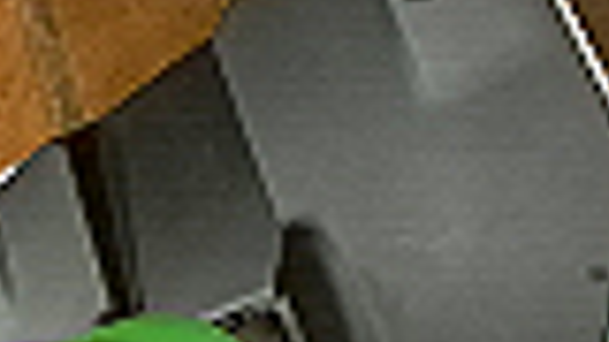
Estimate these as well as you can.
Question: What's the camera's distance to pixel (x=79, y=79)? Use centimetres.
Answer: approximately 94.8 centimetres

Question: How far apart, point to point, are pixel (x=369, y=95) and pixel (x=110, y=34)? Use centimetres.
Answer: approximately 54.8 centimetres

Question: Could you estimate how far pixel (x=262, y=95) is from the camera? Use centimetres.
Answer: approximately 52.3 centimetres

Question: Distance from pixel (x=216, y=216) to pixel (x=430, y=34)? Use centimetres.
Answer: approximately 22.5 centimetres

Question: Is pixel (x=110, y=34) less than 200 centimetres away from where the picture was taken?
Answer: yep

